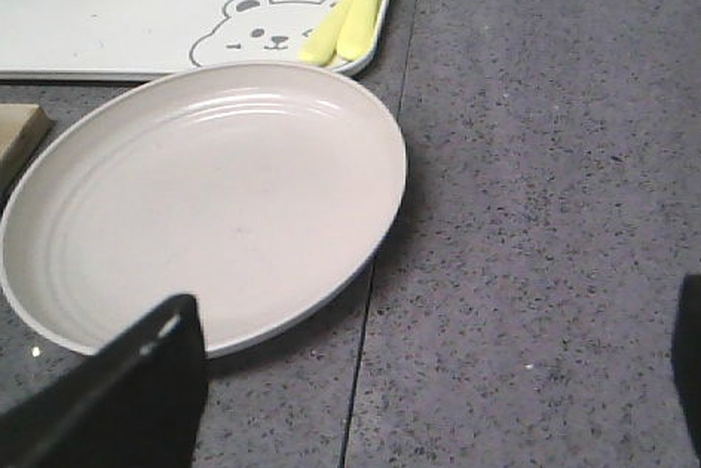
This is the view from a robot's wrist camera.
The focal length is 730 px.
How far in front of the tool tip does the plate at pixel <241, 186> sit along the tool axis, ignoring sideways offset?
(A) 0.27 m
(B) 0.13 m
A
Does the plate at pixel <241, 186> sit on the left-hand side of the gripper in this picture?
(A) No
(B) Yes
B
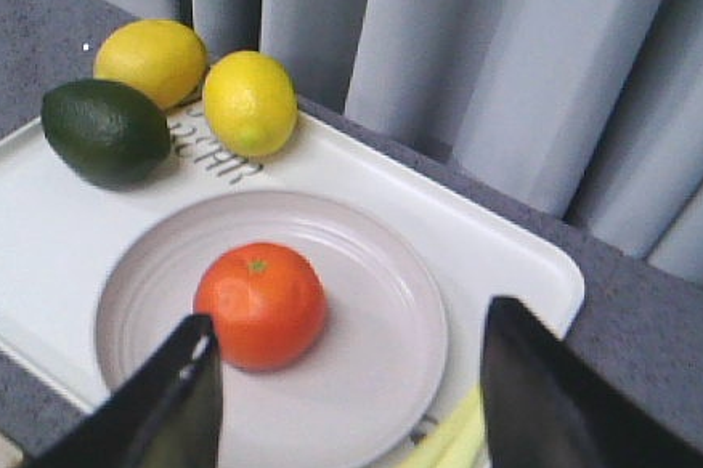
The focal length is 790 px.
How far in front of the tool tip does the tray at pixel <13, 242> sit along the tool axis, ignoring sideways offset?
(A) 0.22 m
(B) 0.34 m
B
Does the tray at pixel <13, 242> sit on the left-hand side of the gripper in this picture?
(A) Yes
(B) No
A
